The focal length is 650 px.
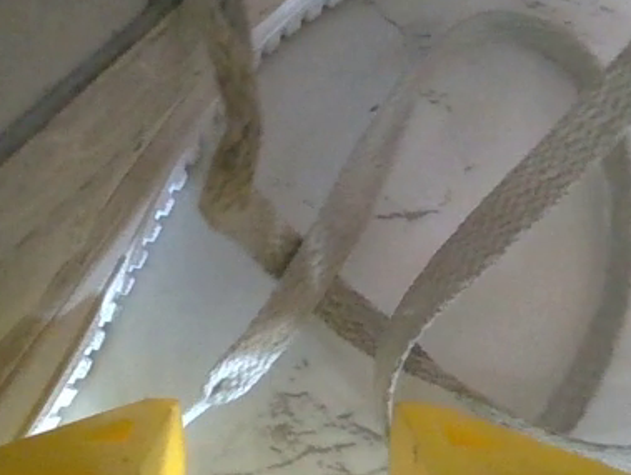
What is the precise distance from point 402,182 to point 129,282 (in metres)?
0.05

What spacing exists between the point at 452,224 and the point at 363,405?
34 millimetres

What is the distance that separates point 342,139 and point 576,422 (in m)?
0.06

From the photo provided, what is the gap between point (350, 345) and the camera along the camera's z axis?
10.8cm

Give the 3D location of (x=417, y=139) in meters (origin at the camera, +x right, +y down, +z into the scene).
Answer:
(0.018, -0.017, 0.116)

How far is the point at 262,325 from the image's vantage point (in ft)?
0.35

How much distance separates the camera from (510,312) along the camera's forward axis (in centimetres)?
11.1

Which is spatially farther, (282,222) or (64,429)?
(282,222)

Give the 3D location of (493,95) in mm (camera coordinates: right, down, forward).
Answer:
(32, -25, 119)

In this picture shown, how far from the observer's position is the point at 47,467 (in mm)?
71

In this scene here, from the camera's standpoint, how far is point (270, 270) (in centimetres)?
10.9

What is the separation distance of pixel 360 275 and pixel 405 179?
1.9cm

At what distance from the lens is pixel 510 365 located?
0.11 metres

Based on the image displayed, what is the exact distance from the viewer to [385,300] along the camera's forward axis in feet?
0.36

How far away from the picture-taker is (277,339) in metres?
0.11

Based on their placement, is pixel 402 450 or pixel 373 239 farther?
pixel 373 239

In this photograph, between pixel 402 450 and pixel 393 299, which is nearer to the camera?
pixel 402 450

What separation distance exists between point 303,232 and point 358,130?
0.82 inches

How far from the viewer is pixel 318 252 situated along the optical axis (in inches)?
4.22

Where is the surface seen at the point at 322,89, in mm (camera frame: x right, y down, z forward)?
(1, -26, 117)
